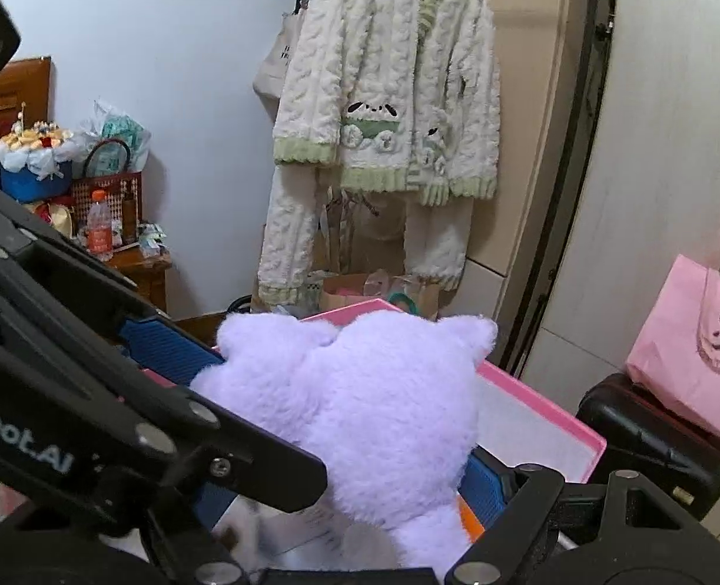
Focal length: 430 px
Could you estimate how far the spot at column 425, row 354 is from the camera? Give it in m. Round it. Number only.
0.14
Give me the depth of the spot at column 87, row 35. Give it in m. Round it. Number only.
0.92
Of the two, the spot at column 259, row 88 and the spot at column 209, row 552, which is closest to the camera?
spot at column 209, row 552
